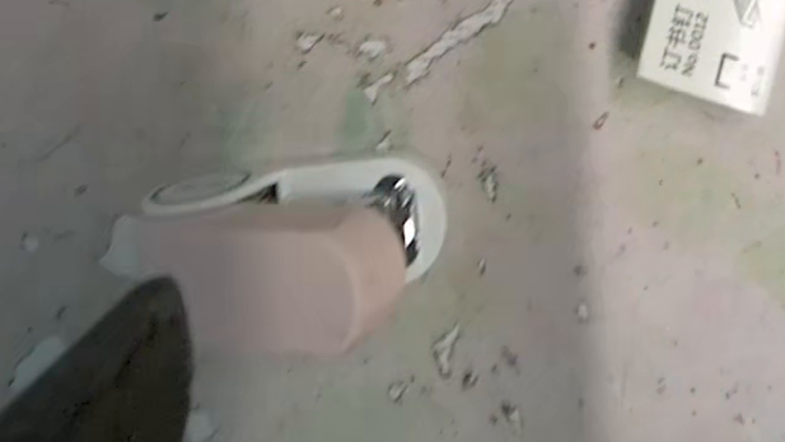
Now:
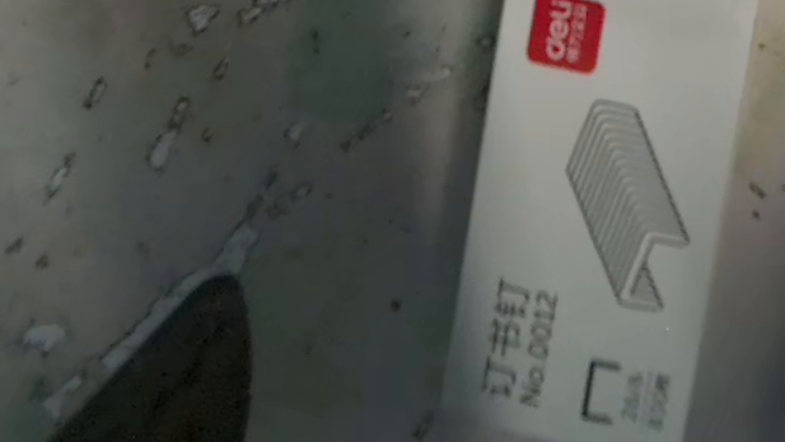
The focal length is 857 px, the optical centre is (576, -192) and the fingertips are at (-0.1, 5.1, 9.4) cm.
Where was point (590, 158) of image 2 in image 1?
out of view
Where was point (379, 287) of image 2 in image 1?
[583, 34]
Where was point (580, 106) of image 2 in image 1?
out of view
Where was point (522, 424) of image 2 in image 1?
[681, 86]
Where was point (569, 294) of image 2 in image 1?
[714, 15]
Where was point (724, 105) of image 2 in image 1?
out of view
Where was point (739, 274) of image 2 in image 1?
out of view
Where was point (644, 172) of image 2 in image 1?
out of view
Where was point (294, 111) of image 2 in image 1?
out of view
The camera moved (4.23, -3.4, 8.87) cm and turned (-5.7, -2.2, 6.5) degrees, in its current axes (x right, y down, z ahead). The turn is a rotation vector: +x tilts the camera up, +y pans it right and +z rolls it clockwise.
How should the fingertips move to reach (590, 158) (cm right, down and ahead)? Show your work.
Match in image 1: out of view, so can't triangulate
Depth ≈ 10.6 cm
Right of the camera ≈ 0.2 cm
Down from the camera ≈ 4.0 cm
From the fingertips = (right, down, depth) − fingertips = (0.2, 4.0, 10.6) − (-0.1, 5.1, 9.4) = (0.3, -1.1, 1.2) cm
Would the fingertips close on that exact spot? no
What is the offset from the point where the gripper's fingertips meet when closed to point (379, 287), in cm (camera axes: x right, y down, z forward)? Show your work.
Match in image 1: (583, 34)
Lens distortion: small
Without the rotation = (583, 34) rotated by (5.7, 2.2, -6.5) degrees = (636, -59)
Parallax in y = -59 − 287 = -346 px
Pixels from centre = -59 − (-192) = 133 px
Depth = (focal length × move down − pixels from centre × move ahead) ÷ parallax = (857 × (-3.4) − 133 × 8.87) ÷ (-346) = (-2913.8 − 1179.71) ÷ (-346) = -4093.51 ÷ (-346) = 11.8 cm
Right of the camera ≈ -2.7 cm
Down from the camera ≈ 6.1 cm
From the fingertips = (right, down, depth) − fingertips = (-2.7, 6.1, 11.8) − (-0.1, 5.1, 9.4) = (-2.6, 1.0, 2.4) cm
Would the fingertips close on that exact spot? no
